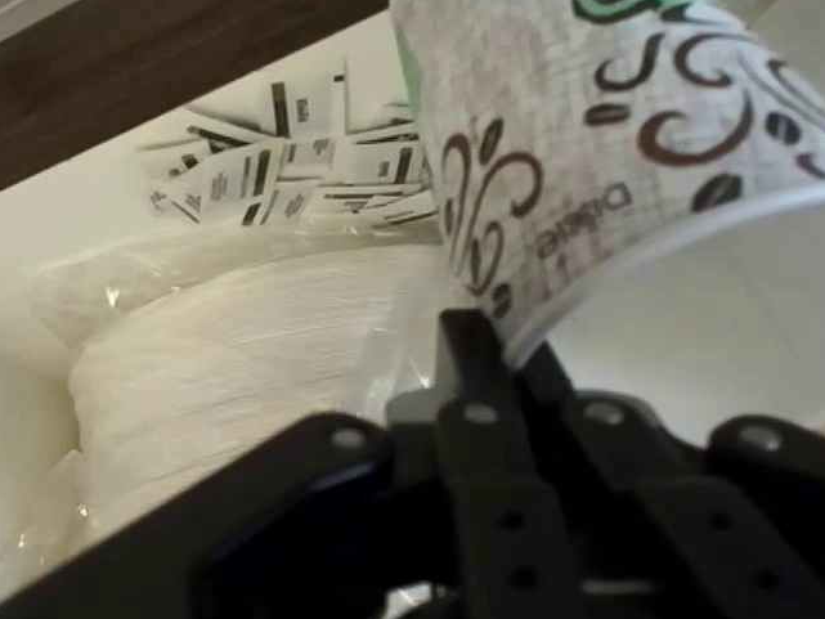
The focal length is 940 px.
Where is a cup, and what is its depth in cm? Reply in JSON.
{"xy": [668, 238], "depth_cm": 13.1}
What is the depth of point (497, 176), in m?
0.158
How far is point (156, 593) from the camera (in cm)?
9.2
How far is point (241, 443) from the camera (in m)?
0.317
